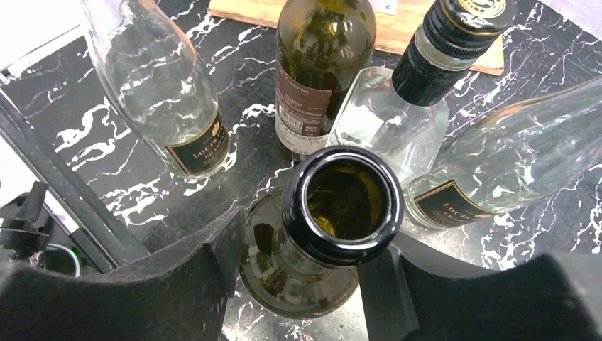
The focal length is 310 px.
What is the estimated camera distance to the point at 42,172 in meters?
0.354

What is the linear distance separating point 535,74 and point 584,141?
1.174 ft

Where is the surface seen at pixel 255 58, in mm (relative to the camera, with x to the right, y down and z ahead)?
(-64, -161, 429)

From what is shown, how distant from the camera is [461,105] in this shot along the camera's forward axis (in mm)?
434

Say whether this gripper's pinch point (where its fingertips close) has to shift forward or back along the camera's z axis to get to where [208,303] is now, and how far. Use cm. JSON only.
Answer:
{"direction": "back", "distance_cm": 5.5}

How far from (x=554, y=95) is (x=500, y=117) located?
0.036m

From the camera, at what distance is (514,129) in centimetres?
21.6

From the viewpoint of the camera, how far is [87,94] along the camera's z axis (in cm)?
38.9

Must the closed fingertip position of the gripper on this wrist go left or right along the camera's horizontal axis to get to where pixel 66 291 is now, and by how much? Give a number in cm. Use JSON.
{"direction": "left", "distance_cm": 3.1}

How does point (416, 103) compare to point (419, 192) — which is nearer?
point (416, 103)

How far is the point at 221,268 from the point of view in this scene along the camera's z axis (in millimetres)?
110

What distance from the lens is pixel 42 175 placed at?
1.158 ft

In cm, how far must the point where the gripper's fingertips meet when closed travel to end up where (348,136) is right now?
6.4

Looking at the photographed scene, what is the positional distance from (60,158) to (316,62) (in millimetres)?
335

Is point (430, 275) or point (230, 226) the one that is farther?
point (230, 226)

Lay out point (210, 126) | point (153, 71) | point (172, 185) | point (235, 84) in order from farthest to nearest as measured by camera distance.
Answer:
point (235, 84), point (172, 185), point (210, 126), point (153, 71)

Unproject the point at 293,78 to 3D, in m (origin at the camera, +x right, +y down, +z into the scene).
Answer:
(-0.006, -0.072, 0.233)

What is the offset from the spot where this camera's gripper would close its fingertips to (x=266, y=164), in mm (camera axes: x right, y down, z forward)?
(-41, -30, 230)

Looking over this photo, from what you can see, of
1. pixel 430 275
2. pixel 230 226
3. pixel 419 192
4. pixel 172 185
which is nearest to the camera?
pixel 430 275

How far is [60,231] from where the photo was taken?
33.5cm

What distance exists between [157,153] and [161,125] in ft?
0.195

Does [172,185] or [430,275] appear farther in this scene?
[172,185]

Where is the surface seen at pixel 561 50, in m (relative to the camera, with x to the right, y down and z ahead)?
(0.415, -0.196, 0.485)

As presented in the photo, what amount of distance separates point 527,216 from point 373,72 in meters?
0.329

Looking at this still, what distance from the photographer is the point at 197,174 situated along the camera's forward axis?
1.106 ft

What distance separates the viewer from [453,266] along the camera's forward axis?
73 millimetres

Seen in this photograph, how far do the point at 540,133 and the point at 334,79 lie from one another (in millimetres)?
143
